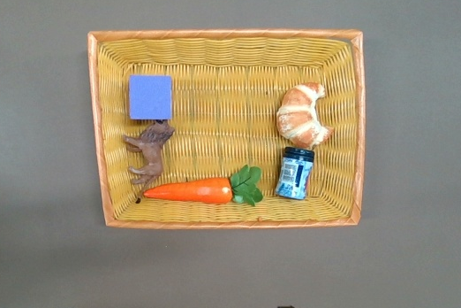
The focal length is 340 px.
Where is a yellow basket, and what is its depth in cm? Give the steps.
Location: (232, 76)
Edges: (94, 130), (364, 127)
Span in pixels = √((364 − 94)² + (130 − 127)²) = 270 px
Real span ≈ 39.3 cm
Distance = focal length × real span / span in pixels = 340 × 39.3 / 270 = 49.5 cm
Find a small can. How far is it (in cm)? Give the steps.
Location: (298, 160)
Edges: (289, 198), (300, 148)
Span in pixels = √((300 − 289)² + (198 − 148)²) = 51 px
Real span ≈ 7.8 cm
Distance = focal length × real span / span in pixels = 340 × 7.8 / 51 = 52.0 cm
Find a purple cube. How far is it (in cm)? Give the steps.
Location: (150, 89)
Edges: (150, 75), (150, 119)
Span in pixels = 119 − 75 = 44 px
Real span ≈ 6.0 cm
Distance = focal length × real span / span in pixels = 340 × 6.0 / 44 = 46.4 cm
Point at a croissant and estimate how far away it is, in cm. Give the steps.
Location: (299, 125)
Edges: (296, 86), (309, 147)
Span in pixels = √((309 − 296)² + (147 − 86)²) = 62 px
Real span ≈ 9.5 cm
Distance = focal length × real span / span in pixels = 340 × 9.5 / 62 = 52.1 cm
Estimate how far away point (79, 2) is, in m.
0.530
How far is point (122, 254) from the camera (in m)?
0.583
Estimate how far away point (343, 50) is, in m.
0.500
